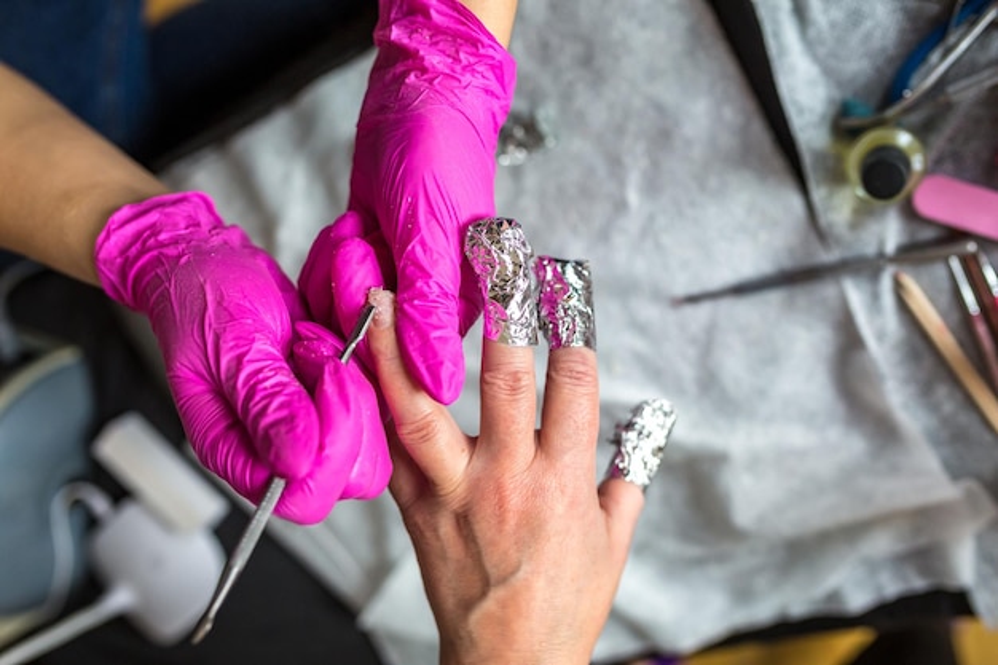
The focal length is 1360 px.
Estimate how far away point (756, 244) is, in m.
0.552
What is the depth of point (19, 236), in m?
0.520
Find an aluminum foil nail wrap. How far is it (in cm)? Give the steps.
Location: (504, 279)
Edge pixels: (490, 217), (518, 345)
Size in pixels = √((518 − 490)² + (345 − 217)²) = 131 px
Actual size ≈ 4.1 cm
Depth = focal length × actual size / size in pixels = 1360 × 4.1 / 131 = 42.6 cm
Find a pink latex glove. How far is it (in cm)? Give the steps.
Location: (241, 356)
Edge pixels: (129, 206), (343, 496)
Size in pixels = √((343 − 129)² + (496 − 206)²) = 360 px
Actual size ≈ 11.6 cm
Depth = focal length × actual size / size in pixels = 1360 × 11.6 / 360 = 43.8 cm
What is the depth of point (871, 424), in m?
0.555
